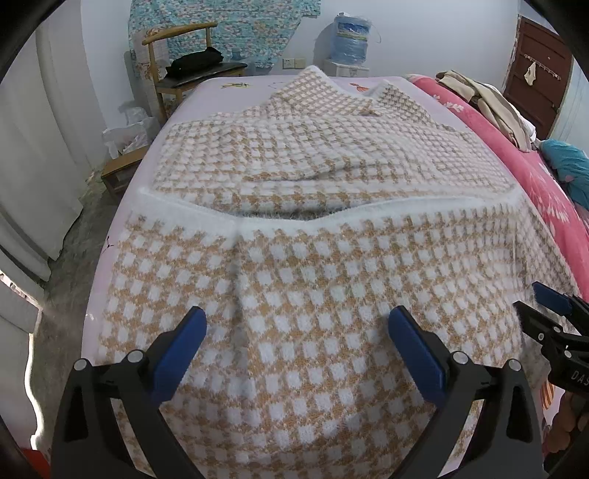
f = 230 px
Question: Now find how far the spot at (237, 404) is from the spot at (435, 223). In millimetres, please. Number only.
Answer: 151

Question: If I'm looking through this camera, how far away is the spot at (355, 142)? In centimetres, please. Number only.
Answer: 18.6

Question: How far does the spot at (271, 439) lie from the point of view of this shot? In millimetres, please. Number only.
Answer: 72

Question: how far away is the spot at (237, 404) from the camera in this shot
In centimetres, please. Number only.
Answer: 8.3

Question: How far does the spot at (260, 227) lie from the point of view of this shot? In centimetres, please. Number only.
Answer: 11.6

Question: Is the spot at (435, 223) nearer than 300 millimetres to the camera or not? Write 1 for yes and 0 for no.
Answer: 1

